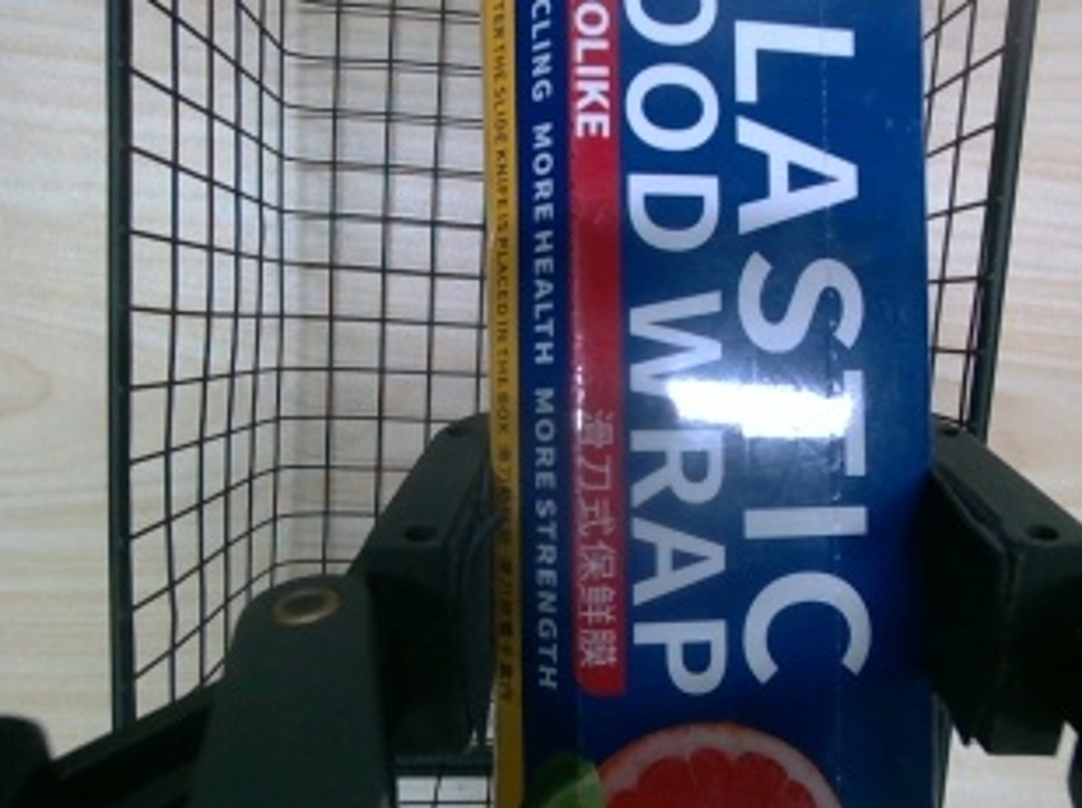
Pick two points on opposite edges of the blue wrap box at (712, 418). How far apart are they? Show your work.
Real size: about 4.7 cm
Opposite edges: (495, 422), (926, 415)
Apparent size = sqrt((926 - 495)^2 + (422 - 415)^2) = 431 px
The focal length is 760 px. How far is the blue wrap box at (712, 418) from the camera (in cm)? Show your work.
Depth = focal length * real size / apparent size = 760 * 4.7 / 431 = 8.3 cm
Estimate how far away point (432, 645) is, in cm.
7.3
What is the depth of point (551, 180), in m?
0.081
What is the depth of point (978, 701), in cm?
7.6
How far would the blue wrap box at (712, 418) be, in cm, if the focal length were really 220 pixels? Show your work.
Depth = focal length * real size / apparent size = 220 * 4.7 / 431 = 2.4 cm
